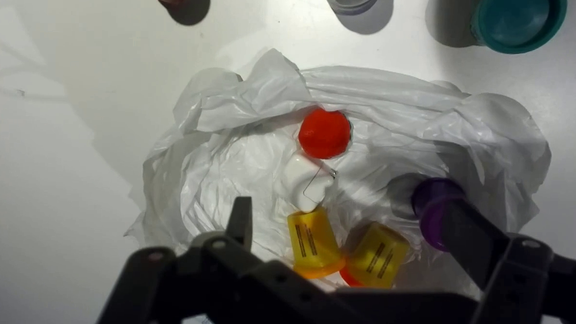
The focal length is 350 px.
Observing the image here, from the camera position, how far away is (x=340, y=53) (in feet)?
1.027

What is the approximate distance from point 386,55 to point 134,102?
255 millimetres

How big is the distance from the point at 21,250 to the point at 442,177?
20.62 inches

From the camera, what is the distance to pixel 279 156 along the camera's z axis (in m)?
0.343

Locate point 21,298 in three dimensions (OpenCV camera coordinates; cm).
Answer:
(-37.6, 19.3, 49.5)

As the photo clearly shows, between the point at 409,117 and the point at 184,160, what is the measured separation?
210 mm

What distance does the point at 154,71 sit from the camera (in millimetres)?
354

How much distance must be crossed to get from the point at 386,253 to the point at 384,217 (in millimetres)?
39

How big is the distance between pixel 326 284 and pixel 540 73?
0.869ft

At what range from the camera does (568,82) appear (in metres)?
0.285

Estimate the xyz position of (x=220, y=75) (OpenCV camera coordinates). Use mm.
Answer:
(-60, -77, 314)

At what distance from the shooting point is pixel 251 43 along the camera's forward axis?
1.071 feet

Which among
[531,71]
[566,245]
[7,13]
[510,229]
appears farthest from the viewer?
[7,13]

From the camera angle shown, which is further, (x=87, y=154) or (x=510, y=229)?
(x=87, y=154)

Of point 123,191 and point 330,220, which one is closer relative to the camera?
point 330,220

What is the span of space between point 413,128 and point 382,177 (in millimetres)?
71

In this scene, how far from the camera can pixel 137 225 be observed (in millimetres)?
299

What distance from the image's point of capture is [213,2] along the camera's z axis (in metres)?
0.324

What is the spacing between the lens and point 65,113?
0.390m

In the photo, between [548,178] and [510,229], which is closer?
[510,229]

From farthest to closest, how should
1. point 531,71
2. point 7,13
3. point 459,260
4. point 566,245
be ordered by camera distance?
point 7,13
point 566,245
point 531,71
point 459,260

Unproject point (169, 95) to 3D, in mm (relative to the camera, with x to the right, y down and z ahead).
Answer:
(-120, -67, 358)

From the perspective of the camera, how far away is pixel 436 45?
29.6cm
